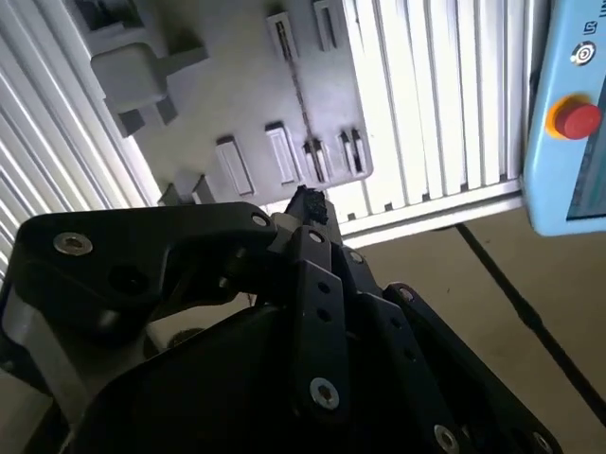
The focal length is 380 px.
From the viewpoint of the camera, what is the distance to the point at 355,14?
0.995 feet

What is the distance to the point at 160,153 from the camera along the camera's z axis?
0.35 metres

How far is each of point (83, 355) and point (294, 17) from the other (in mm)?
302

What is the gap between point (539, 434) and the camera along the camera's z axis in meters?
0.08

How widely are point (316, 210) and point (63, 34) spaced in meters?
0.30

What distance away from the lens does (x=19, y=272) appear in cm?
6.4

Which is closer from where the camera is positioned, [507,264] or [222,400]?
[222,400]

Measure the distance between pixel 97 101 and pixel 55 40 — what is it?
54 millimetres

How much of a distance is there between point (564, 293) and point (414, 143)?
149.3 centimetres

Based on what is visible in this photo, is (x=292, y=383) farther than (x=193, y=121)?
No

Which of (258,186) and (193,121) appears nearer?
(193,121)

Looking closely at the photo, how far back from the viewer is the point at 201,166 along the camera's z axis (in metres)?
0.36

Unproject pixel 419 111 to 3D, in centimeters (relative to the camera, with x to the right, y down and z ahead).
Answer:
(10.9, -10.6, 34.4)

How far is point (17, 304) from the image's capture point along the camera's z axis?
0.216ft

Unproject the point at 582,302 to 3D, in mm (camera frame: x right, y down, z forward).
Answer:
(1133, 307, 1495)

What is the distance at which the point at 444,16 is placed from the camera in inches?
12.02

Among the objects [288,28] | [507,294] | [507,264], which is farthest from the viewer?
[507,264]

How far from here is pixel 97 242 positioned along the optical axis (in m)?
0.07

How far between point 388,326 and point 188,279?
0.05m

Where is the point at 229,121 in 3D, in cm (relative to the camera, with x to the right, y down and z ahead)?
(-6.5, -9.4, 33.6)

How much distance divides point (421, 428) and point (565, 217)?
38.7 cm

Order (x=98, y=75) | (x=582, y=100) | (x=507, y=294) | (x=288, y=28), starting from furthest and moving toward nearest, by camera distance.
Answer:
(x=507, y=294)
(x=582, y=100)
(x=288, y=28)
(x=98, y=75)

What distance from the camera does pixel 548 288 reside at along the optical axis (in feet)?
4.76
